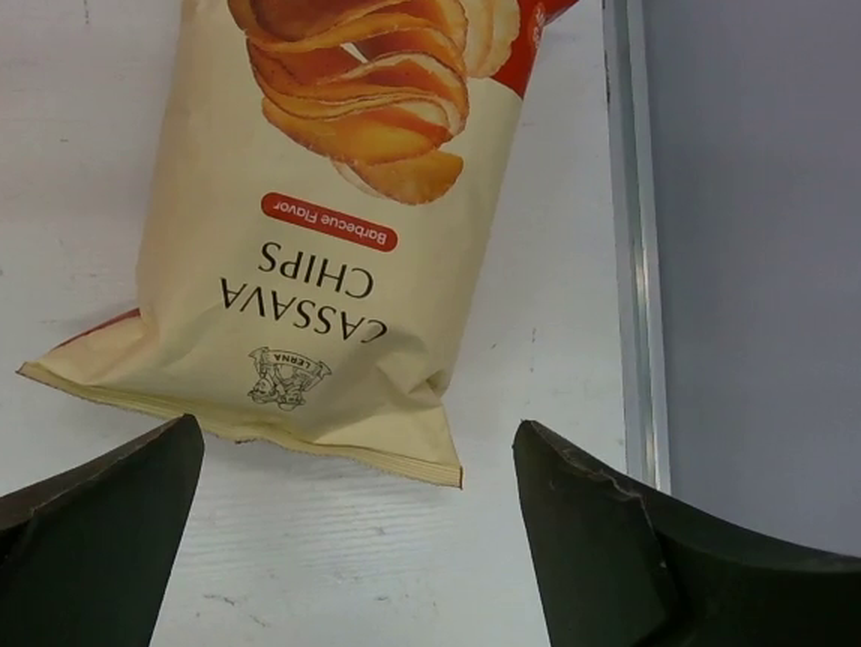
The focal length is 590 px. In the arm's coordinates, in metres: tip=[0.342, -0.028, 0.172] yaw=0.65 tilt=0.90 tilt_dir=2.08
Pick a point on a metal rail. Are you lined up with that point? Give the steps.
Metal rail: at (636, 225)
Where the gripper would land if lowered straight down: (326, 410)
Offset right in the picture ≈ 0.185 m
Offset up in the picture ≈ 0.101 m
Picture right, in the arm's axes = (cos(yaw), sin(yaw)) = (cos(0.65), sin(0.65)) = (0.796, 0.605)
Picture up, in the arm's axes = (-sin(yaw), cos(yaw)) = (-0.605, 0.796)
Move = offset right × picture right + offset up × picture up = 0.185 × (0.796, 0.605) + 0.101 × (-0.605, 0.796) = (0.086, 0.192) m
New position = tip + move = (0.342, -0.028) + (0.086, 0.192) = (0.428, 0.164) m
Length of the move = √(0.086² + 0.192²) = 0.210 m
Lined up (within 0.02 m)? 0.210 ≥ 0.02, so no
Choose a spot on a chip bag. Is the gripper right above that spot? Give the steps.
Chip bag: at (338, 225)
Where the gripper would land if lowered straight down: (326, 410)
Offset right in the picture ≈ 0.002 m
Offset up in the picture ≈ 0.069 m
Picture right, in the arm's axes = (cos(yaw), sin(yaw)) = (cos(0.65), sin(0.65)) = (0.796, 0.605)
Picture up, in the arm's axes = (-sin(yaw), cos(yaw)) = (-0.605, 0.796)
Move = offset right × picture right + offset up × picture up = 0.002 × (0.796, 0.605) + 0.069 × (-0.605, 0.796) = (-0.040, 0.056) m
New position = tip + move = (0.342, -0.028) + (-0.040, 0.056) = (0.302, 0.028) m
Length of the move = √((-0.040)² + 0.056²) = 0.069 m
Lined up (within 0.02 m)? 0.069 ≥ 0.02, so no
